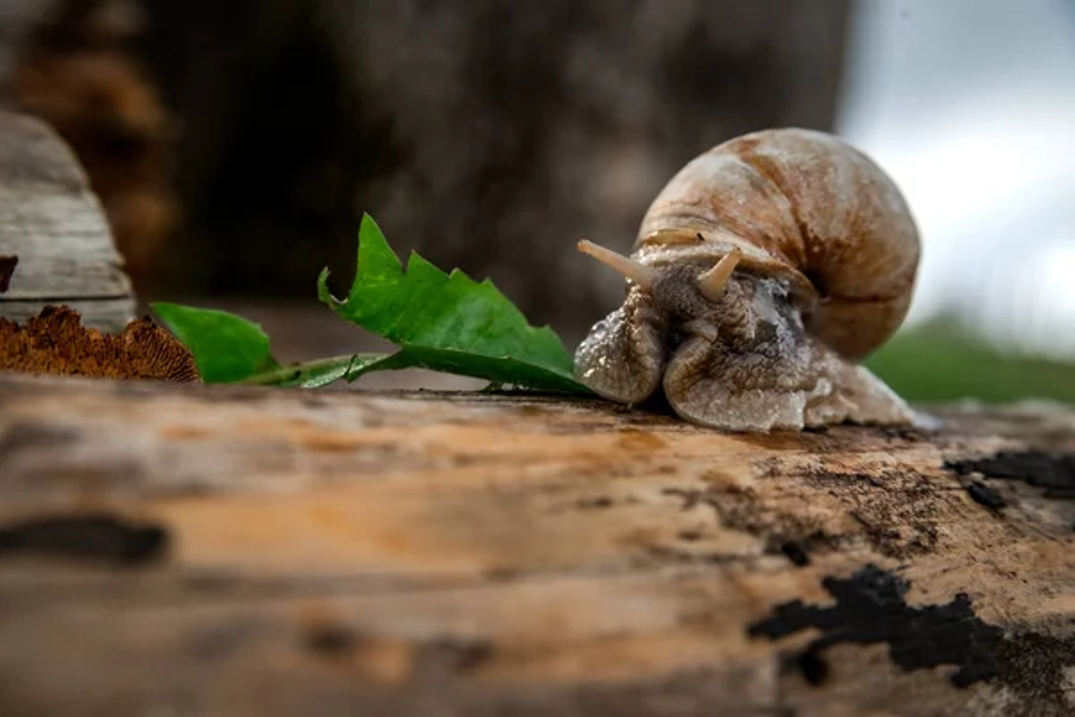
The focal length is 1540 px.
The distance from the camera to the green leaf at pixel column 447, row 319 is 210 mm.
